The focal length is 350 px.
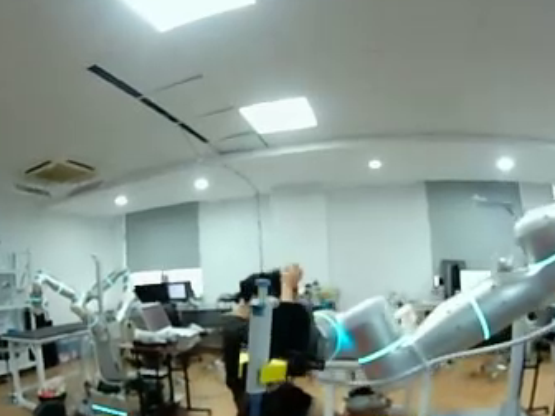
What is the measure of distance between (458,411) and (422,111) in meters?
2.61

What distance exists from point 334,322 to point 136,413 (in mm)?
2250

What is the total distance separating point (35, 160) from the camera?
10.487ft

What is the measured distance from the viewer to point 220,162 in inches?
159.35

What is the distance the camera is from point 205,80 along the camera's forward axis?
2.48 meters

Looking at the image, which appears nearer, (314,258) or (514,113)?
(514,113)

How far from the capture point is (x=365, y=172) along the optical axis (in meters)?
4.79

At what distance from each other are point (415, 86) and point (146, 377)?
10.850 ft

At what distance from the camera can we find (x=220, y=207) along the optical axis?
5859 millimetres

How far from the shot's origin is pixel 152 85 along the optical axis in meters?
2.41

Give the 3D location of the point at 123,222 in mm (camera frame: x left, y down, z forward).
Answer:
(2980, 174, 6385)

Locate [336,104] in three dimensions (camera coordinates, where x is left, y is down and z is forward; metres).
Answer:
(-0.526, -0.941, 3.032)

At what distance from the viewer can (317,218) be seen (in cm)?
528.1

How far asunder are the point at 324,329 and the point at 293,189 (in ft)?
16.01

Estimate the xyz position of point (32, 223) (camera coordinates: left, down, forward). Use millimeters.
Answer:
(3636, 25, 4355)

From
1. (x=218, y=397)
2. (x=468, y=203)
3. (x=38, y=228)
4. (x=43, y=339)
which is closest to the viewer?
(x=43, y=339)

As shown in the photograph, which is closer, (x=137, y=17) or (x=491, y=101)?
(x=137, y=17)

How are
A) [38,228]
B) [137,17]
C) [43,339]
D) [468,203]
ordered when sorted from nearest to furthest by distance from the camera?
[137,17]
[43,339]
[38,228]
[468,203]

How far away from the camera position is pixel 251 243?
220.99 inches

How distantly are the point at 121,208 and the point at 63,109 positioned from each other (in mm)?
3544

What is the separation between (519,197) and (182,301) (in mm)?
5885

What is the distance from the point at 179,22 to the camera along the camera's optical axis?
169.6cm

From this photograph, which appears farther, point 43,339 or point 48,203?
point 48,203
